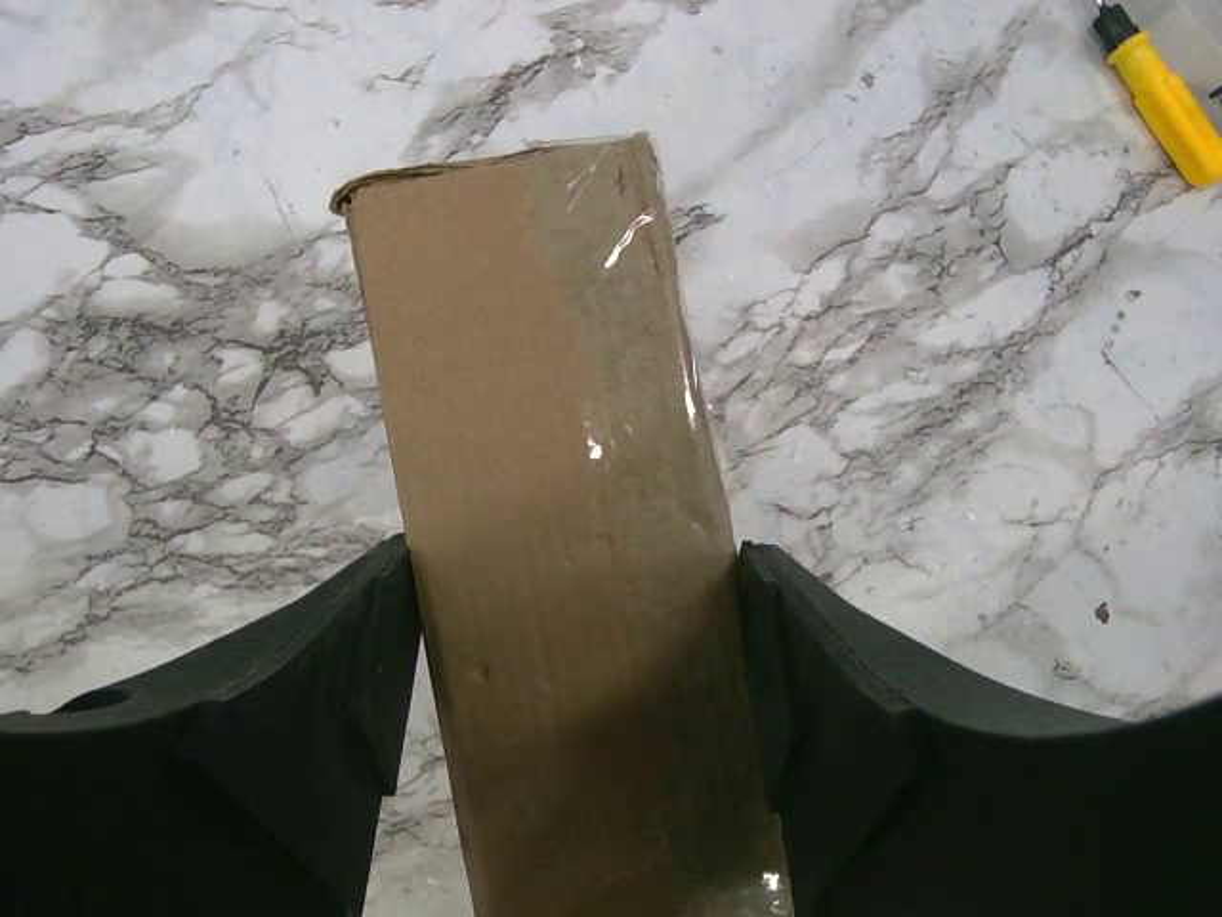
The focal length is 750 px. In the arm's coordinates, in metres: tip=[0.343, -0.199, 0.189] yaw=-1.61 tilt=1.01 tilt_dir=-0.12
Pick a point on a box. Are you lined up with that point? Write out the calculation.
Box: pixel (569, 539)
Where the gripper would land if it went straight down: (583, 562)
Gap right in the picture ≈ -0.003 m
Gap up in the picture ≈ 0.004 m
Picture right, in the arm's axes = (cos(yaw), sin(yaw)) = (cos(-1.61), sin(-1.61)) = (-0.039, -0.999)
Picture up, in the arm's axes = (-sin(yaw), cos(yaw)) = (0.999, -0.039)
Move = gap right × picture right + gap up × picture up = -0.003 × (-0.039, -0.999) + 0.004 × (0.999, -0.039) = (0.004, 0.003) m
New position = tip + move = (0.343, -0.199) + (0.004, 0.003) = (0.347, -0.196) m
Length of the move = √(0.004² + 0.003²) = 0.005 m
Lined up (within 0.02 m)? 0.005 < 0.02, so yes
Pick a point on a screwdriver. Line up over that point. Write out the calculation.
Screwdriver: pixel (1165, 100)
Where the gripper would land if it went straight down: (583, 562)
Gap right in the picture ≈ 0.293 m
Gap up in the picture ≈ 0.223 m
Picture right, in the arm's axes = (cos(yaw), sin(yaw)) = (cos(-1.61), sin(-1.61)) = (-0.039, -0.999)
Picture up, in the arm's axes = (-sin(yaw), cos(yaw)) = (0.999, -0.039)
Move = gap right × picture right + gap up × picture up = 0.293 × (-0.039, -0.999) + 0.223 × (0.999, -0.039) = (0.211, -0.301) m
New position = tip + move = (0.343, -0.199) + (0.211, -0.301) = (0.554, -0.500) m
Length of the move = √(0.211² + (-0.301)²) = 0.368 m
Lined up before the move (within 0.02 m)? 0.368 ≥ 0.02, so no
